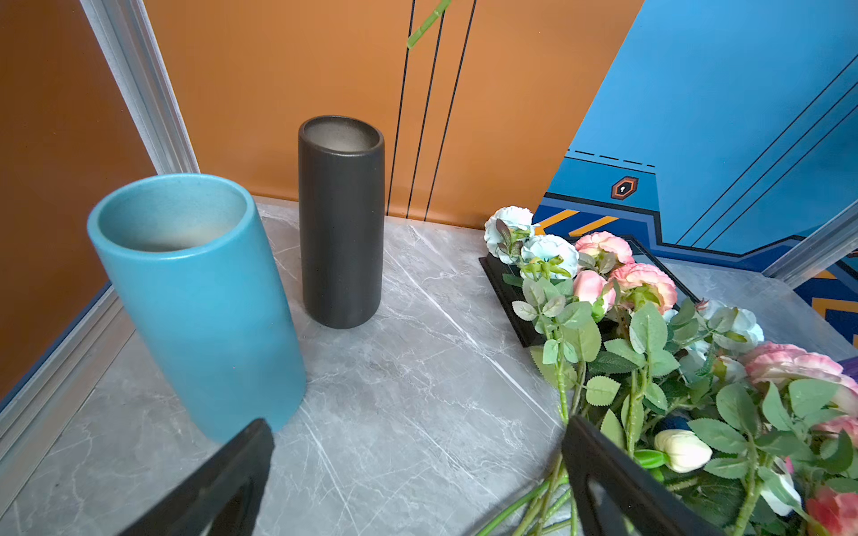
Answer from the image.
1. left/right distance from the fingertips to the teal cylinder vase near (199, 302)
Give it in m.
left 0.11 m
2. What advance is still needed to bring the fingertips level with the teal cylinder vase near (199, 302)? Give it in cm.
7 cm
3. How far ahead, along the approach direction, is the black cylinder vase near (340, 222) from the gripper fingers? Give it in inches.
7 in
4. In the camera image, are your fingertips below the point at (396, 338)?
yes
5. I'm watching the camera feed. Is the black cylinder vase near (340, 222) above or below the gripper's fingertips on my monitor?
above
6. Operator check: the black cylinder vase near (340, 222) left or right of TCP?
left
